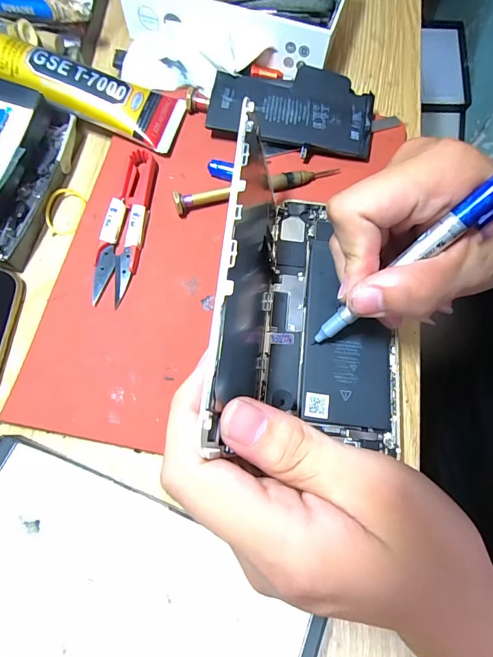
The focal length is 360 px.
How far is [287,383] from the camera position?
0.193m

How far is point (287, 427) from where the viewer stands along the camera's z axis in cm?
13.1

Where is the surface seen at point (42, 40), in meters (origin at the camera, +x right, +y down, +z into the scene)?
(-0.146, -0.206, 0.255)

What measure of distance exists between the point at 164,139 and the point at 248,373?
0.165 meters

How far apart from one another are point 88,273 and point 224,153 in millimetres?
119

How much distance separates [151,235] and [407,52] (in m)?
0.254

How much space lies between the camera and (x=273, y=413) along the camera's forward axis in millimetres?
133

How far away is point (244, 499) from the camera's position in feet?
0.370

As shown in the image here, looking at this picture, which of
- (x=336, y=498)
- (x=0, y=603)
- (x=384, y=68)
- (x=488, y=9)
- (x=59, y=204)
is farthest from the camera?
(x=488, y=9)

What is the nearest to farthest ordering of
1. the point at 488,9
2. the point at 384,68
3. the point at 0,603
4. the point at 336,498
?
the point at 336,498, the point at 0,603, the point at 384,68, the point at 488,9

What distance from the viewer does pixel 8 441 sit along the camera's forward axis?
0.586ft

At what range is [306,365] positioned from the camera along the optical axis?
197 millimetres

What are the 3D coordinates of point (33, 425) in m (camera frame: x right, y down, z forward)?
(-0.112, 0.051, 0.188)

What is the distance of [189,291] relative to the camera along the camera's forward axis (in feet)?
0.691

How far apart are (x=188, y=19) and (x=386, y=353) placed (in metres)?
0.263

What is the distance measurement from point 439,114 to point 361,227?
748 millimetres

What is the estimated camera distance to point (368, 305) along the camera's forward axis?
0.164 m

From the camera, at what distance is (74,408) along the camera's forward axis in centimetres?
18.9

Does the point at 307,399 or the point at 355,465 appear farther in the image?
the point at 307,399

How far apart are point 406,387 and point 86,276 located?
197 millimetres

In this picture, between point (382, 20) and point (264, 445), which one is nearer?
point (264, 445)

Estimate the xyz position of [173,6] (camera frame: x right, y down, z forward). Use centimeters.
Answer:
(-5.0, -22.2, 24.6)
